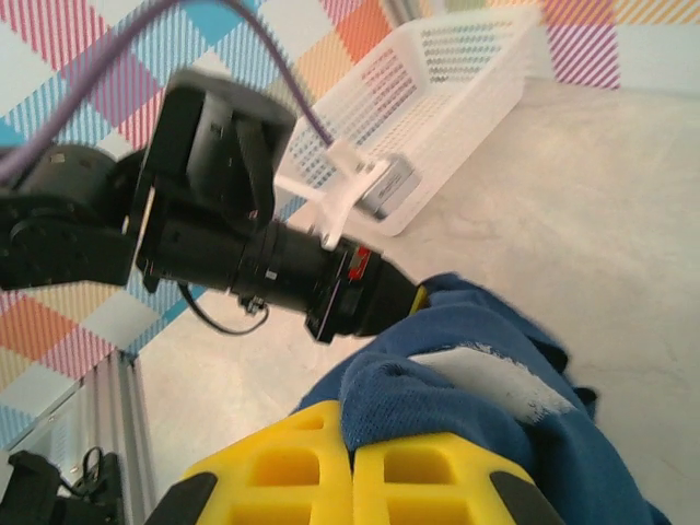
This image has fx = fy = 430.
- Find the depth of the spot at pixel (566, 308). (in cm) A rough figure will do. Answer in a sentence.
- The estimated depth of the spot at pixel (566, 308) from the camera is 37cm.
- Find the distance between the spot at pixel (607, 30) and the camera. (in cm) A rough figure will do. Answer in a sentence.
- The distance between the lens and the spot at pixel (607, 30) is 46cm.
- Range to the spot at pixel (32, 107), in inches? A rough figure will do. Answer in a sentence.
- The depth of the spot at pixel (32, 107) is 21in.
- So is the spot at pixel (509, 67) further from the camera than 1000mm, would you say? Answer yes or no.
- no
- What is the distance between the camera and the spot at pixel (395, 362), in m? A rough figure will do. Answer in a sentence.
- Measured from the camera, the spot at pixel (395, 362) is 0.09m away.
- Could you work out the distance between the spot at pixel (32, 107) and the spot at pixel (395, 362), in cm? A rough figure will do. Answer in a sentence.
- The spot at pixel (32, 107) and the spot at pixel (395, 362) sit about 63cm from each other.
